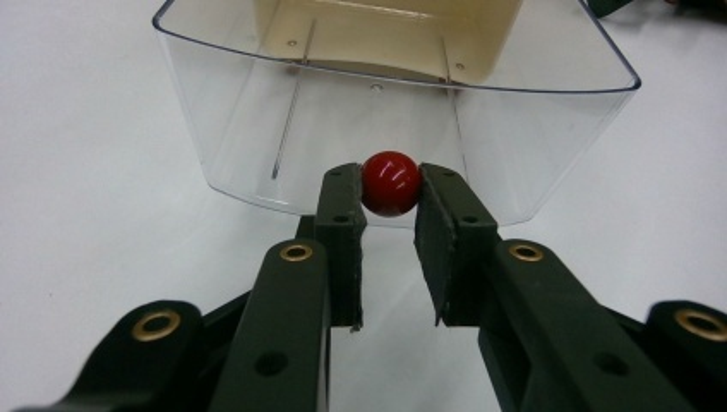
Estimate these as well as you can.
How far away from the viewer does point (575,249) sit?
16.2 centimetres

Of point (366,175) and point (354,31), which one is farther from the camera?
point (354,31)

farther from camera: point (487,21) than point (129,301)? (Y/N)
Y

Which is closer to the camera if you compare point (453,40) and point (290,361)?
point (290,361)

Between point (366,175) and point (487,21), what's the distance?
16.5 centimetres

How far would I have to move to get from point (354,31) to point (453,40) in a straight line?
6.2 centimetres

